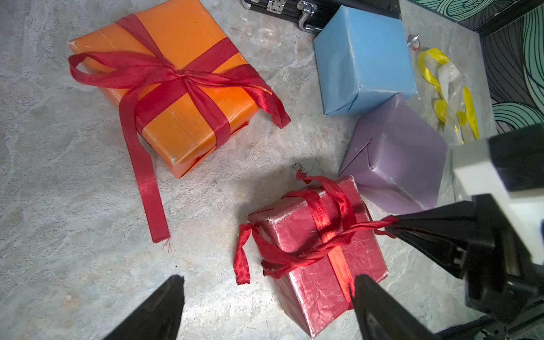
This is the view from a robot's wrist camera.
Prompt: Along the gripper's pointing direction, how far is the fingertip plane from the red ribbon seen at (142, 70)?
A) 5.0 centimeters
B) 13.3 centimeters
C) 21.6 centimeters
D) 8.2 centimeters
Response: B) 13.3 centimeters

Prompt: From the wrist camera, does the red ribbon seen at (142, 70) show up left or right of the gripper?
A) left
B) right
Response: A) left

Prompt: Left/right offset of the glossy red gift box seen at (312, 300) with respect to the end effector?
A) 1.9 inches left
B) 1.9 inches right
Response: B) 1.9 inches right

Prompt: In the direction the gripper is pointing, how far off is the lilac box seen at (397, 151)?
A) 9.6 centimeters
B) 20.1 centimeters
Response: B) 20.1 centimeters

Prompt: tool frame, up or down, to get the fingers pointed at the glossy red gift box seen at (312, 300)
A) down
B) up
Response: A) down

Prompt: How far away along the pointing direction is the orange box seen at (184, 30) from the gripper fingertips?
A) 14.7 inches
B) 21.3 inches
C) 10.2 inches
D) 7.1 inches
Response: D) 7.1 inches

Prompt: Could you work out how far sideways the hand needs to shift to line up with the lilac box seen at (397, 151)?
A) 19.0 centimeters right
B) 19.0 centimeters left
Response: A) 19.0 centimeters right

